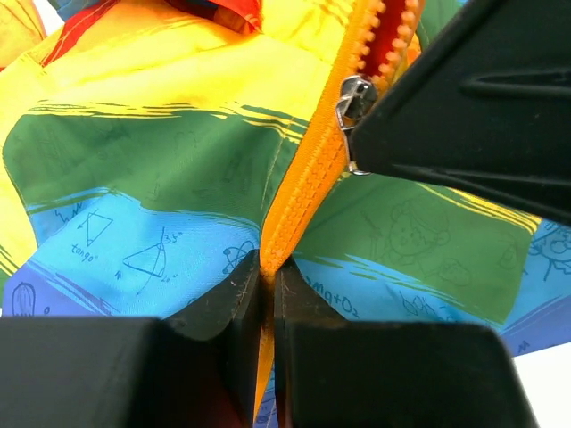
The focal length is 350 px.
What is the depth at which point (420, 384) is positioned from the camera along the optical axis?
3.1 cm

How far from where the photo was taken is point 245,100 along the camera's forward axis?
0.149 m

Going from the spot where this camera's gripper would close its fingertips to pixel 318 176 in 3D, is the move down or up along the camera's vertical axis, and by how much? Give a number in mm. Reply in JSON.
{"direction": "up", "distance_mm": 30}

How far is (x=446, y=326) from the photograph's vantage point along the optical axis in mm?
35

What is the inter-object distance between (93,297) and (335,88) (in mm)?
134

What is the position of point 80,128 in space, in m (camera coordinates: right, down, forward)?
(-0.101, -0.046, 0.173)

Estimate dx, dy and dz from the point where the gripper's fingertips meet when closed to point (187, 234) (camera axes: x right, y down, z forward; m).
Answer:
(-0.037, -0.010, 0.008)

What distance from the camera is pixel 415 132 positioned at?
0.235 feet

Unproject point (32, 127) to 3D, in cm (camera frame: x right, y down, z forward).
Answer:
(-12.8, -4.7, 17.7)

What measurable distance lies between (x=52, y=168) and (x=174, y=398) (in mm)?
179

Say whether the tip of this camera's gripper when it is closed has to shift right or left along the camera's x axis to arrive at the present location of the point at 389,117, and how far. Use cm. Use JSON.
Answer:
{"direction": "right", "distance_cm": 2.9}

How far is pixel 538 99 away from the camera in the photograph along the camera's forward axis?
2.14 inches

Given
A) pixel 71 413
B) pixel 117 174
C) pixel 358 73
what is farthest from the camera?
pixel 117 174

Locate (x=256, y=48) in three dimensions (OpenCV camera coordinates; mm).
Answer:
(-11, -75, 152)

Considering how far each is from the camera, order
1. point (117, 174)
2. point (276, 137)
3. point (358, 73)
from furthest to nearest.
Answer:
point (117, 174)
point (276, 137)
point (358, 73)

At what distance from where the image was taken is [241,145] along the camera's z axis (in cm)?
14.9

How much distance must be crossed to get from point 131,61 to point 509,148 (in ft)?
0.578

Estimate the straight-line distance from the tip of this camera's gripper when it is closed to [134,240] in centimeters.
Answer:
6.5

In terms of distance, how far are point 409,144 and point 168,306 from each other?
0.392 ft

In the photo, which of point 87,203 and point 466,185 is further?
point 87,203

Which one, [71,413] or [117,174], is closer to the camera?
[71,413]

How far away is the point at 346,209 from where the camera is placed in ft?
0.483

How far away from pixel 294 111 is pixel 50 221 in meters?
0.139

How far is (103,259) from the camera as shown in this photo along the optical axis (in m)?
0.161

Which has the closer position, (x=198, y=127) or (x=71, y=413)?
(x=71, y=413)

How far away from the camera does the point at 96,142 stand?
0.570 feet

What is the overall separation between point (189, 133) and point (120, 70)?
5.5 cm
